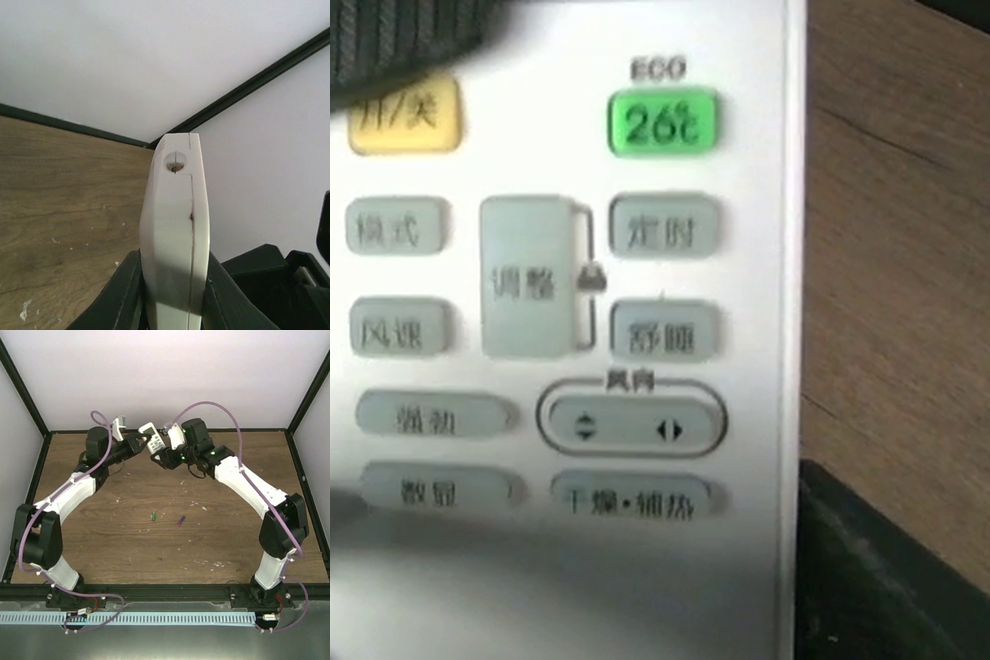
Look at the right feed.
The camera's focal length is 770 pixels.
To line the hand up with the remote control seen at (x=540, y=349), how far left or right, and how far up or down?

Left by 0.003 meters / up by 0.027 meters

